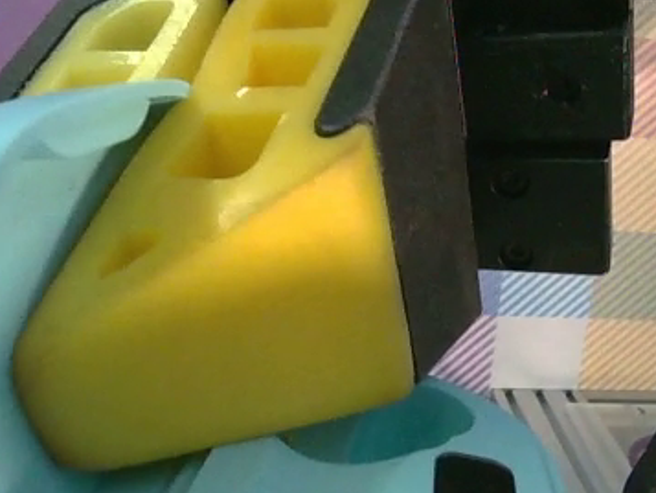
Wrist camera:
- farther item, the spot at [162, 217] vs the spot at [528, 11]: spot at [528, 11]
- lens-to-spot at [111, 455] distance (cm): 7.2
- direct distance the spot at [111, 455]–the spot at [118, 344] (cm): 1.2
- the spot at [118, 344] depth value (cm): 6.8
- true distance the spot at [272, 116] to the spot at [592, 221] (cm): 7.0
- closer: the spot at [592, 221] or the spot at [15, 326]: spot at [15, 326]
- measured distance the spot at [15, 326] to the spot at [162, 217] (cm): 1.6
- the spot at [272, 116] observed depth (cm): 7.7
